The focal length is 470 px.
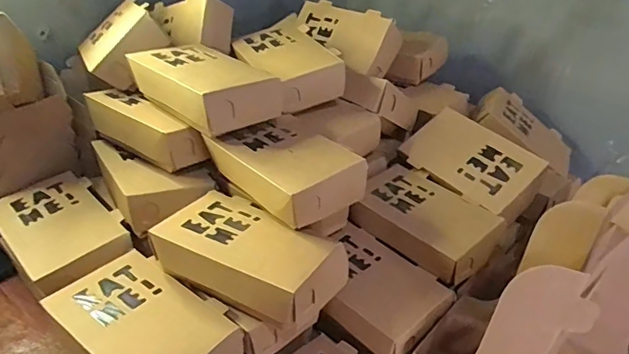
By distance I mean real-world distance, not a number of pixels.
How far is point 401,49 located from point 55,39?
473mm

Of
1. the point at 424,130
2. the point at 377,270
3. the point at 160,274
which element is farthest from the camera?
the point at 424,130

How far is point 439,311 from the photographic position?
0.44m

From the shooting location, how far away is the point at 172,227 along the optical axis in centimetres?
41.2

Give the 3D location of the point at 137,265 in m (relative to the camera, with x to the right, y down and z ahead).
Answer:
(-0.163, 0.081, 0.433)

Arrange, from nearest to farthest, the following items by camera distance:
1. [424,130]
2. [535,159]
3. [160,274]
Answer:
1. [160,274]
2. [535,159]
3. [424,130]

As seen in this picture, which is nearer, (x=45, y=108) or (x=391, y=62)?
(x=45, y=108)

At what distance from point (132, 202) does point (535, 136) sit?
54.4 cm

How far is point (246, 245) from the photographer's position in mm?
396

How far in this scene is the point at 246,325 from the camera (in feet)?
1.29

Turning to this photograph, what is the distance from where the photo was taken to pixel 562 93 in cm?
74.0

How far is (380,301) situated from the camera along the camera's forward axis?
1.438 ft

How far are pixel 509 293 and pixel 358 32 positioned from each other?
1.429 feet

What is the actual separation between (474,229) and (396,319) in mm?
125

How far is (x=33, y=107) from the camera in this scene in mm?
495

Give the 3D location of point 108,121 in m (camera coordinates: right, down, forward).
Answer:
(-0.227, -0.061, 0.519)

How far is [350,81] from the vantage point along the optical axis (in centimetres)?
65.6

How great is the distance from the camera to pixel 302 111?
0.53 meters

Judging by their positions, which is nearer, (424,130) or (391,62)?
(424,130)

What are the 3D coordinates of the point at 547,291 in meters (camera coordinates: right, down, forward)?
(0.158, 0.078, 0.318)

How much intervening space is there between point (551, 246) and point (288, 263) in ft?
0.74

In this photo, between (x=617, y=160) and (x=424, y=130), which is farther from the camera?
(x=617, y=160)

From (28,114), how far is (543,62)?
71.5 cm
